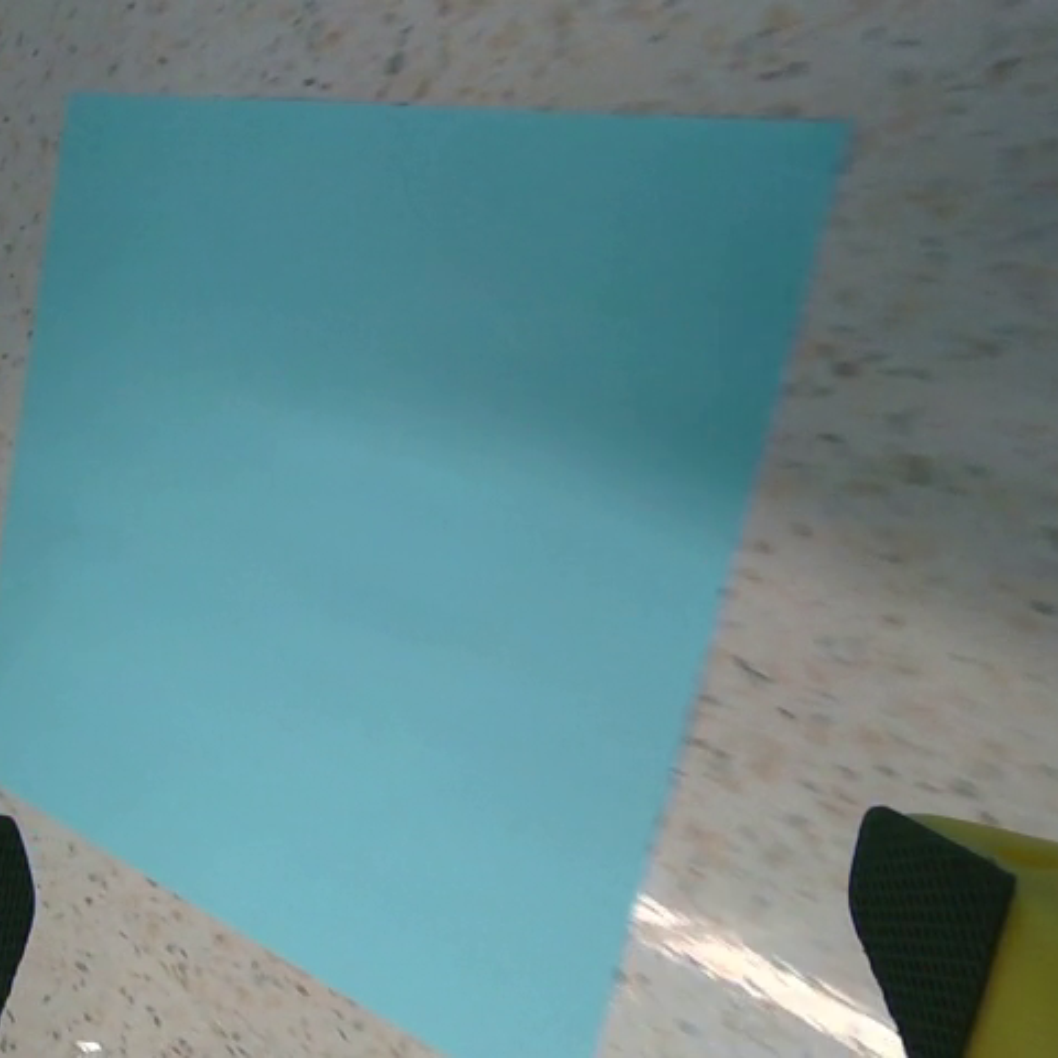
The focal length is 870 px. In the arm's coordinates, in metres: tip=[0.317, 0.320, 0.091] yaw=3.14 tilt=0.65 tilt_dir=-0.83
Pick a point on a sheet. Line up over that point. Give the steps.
Sheet: at (404, 508)
Spot straight below the gripper: (634, 720)
Error right in the image ~ -0.049 m
Error up in the image ~ 0.042 m
Image right, in the arm's axes = (cos(yaw), sin(yaw)) = (cos(3.14), sin(3.14)) = (-1.000, 0.002)
Image up, in the arm's axes = (-sin(yaw), cos(yaw)) = (-0.002, -1.000)
Move = error right * image right + error up * image up = -0.049 * (-1.000, 0.002) + 0.042 * (-0.002, -1.000) = (0.049, -0.042) m
New position = tip + move = (0.317, 0.320) + (0.049, -0.042) = (0.366, 0.278) m
Distance to move = sqrt(0.049**2 + (-0.042)**2) = 0.065 m
Lined up before the move (within 0.02 m)? 0.065 >= 0.02, so no
